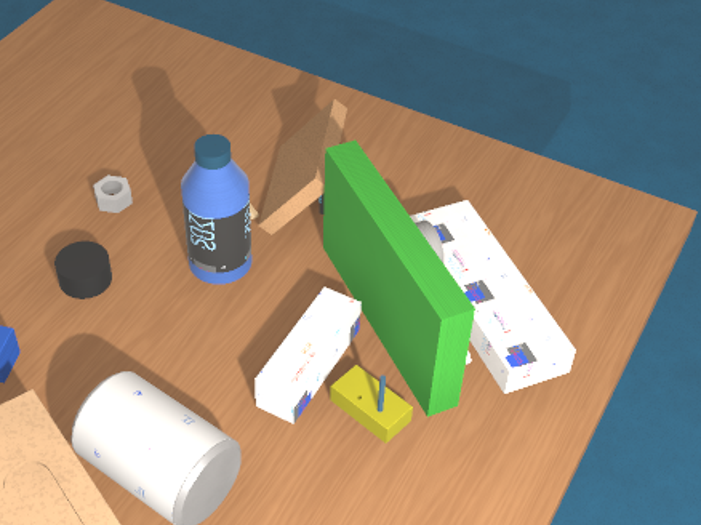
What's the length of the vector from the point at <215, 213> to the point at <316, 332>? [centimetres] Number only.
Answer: 13
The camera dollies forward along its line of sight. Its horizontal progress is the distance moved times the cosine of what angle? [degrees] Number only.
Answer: 46
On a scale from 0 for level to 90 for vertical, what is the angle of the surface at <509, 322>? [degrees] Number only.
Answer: 0
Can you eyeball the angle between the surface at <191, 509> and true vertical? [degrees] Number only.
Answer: 0
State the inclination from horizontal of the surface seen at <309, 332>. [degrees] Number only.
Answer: 0
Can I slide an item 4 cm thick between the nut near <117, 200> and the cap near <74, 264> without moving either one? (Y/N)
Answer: Y.
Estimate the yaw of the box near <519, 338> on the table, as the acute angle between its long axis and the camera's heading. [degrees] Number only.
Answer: 25
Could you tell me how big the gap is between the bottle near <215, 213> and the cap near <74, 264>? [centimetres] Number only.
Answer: 7
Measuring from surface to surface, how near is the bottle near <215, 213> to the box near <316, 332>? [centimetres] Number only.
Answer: 8
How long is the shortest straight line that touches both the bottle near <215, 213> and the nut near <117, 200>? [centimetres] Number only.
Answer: 9
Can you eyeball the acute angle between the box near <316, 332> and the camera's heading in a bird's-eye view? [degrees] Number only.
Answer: 26
